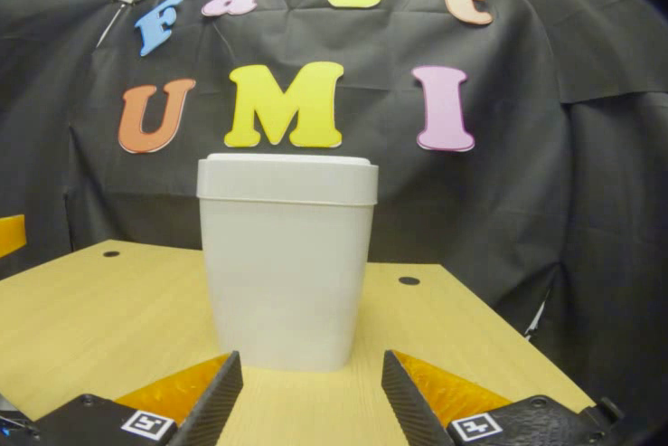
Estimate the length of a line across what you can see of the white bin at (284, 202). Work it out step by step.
Real span ≈ 18.0 cm
Edges: (204, 257), (364, 266)
Apparent span = √((364 - 204)² + (266 - 257)²) = 160 px
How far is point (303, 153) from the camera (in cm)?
77.6
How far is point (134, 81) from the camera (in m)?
0.762
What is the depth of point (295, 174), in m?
0.279
